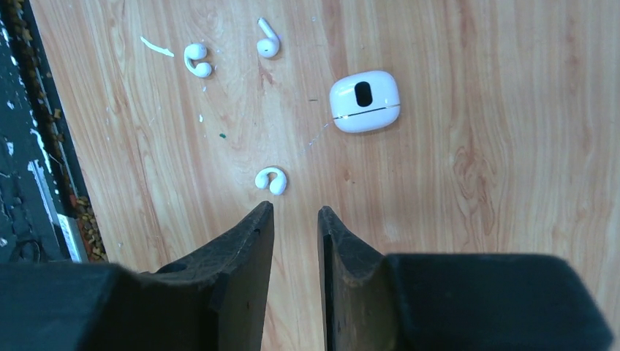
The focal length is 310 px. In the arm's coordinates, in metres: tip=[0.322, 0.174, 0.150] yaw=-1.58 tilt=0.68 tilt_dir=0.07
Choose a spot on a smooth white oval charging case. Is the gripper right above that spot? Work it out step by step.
Smooth white oval charging case: pixel (365, 100)
Going straight down, the gripper lands at: (312, 164)
Error right in the image ≈ 0.043 m
Error up in the image ≈ 0.053 m
Image right, in the arm's axes = (cos(yaw), sin(yaw)) = (cos(-1.58), sin(-1.58)) = (-0.009, -1.000)
Image up, in the arm's axes = (-sin(yaw), cos(yaw)) = (1.000, -0.009)
Move = error right × image right + error up × image up = 0.043 × (-0.009, -1.000) + 0.053 × (1.000, -0.009) = (0.053, -0.043) m
Target = tip + move = (0.322, 0.174) + (0.053, -0.043) = (0.375, 0.131) m
Length of the move = √(0.053² + (-0.043)²) = 0.068 m
Lined up (within 0.02 m)? 0.068 ≥ 0.02, so no
